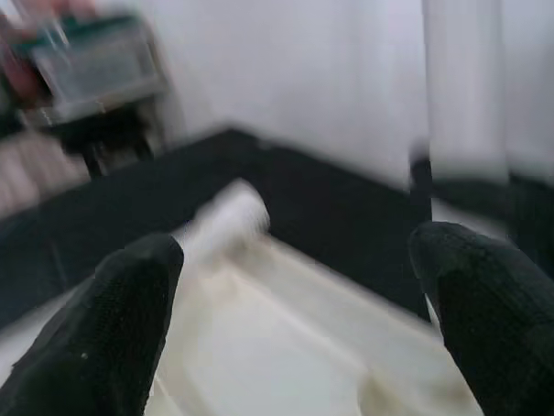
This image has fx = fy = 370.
The depth of the point at <255, 329> is 33.9 cm.
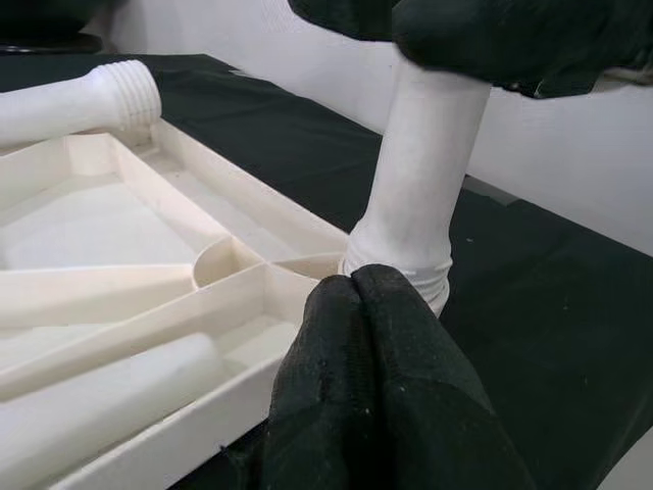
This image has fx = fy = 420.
The depth of the point at <604, 253> is 34.0 cm.
